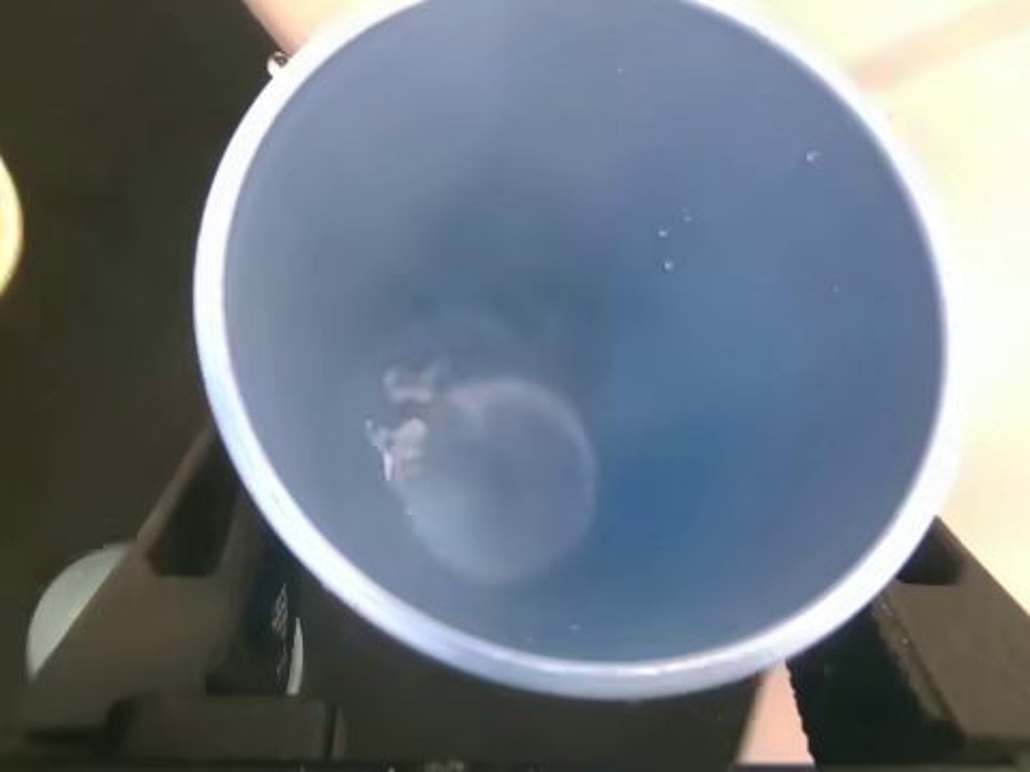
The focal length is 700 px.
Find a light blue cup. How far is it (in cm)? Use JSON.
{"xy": [574, 309], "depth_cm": 13.2}
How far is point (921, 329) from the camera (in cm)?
7.9
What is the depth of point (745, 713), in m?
0.541
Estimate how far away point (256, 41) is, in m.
0.358
